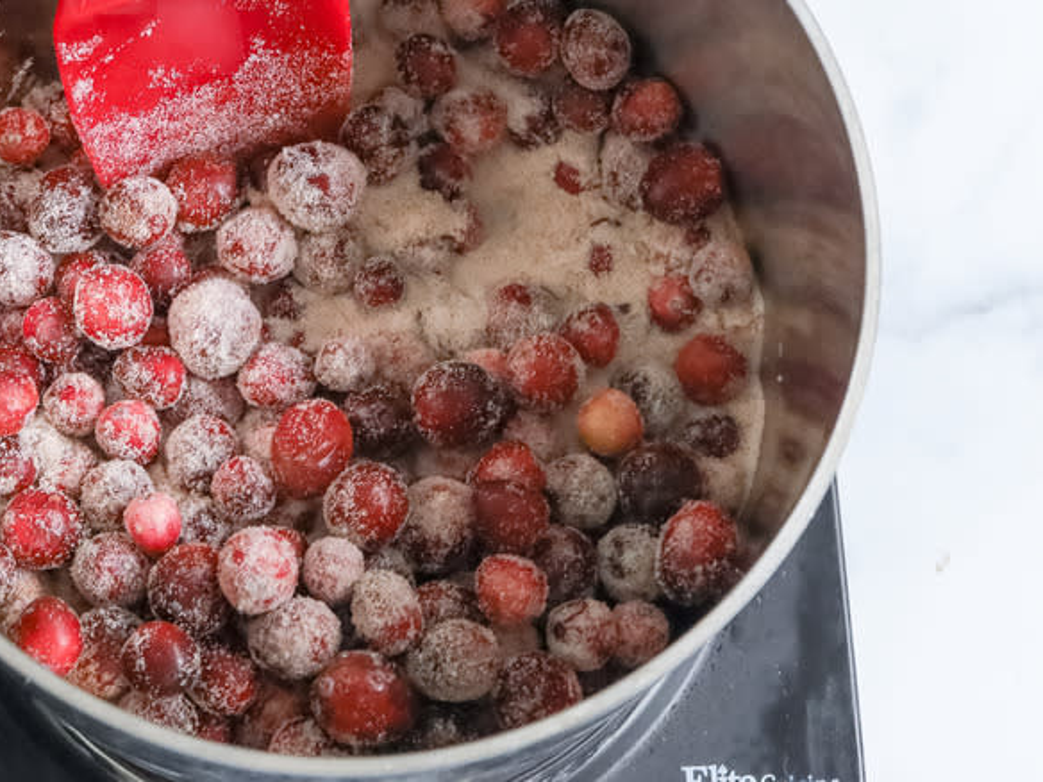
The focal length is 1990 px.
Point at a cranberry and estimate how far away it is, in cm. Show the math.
Pixel: (363, 700)
Edge pixels: (313, 681), (413, 722)
Size in pixels = √((413 − 313)² + (722 − 681)²) = 108 px
Physical size ≈ 1.7 cm
Depth = focal length × physical size ÷ size in pixels = 1990 × 1.7 ÷ 108 = 31.3 cm
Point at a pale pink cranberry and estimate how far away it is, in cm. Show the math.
Pixel: (456, 661)
Edge pixels: (409, 675), (499, 648)
Size in pixels = √((499 − 409)² + (675 − 648)²) = 94 px
Physical size ≈ 1.5 cm
Depth = focal length × physical size ÷ size in pixels = 1990 × 1.5 ÷ 94 = 31.8 cm
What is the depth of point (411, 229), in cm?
36.5
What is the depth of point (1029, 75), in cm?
41.3
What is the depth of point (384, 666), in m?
0.318
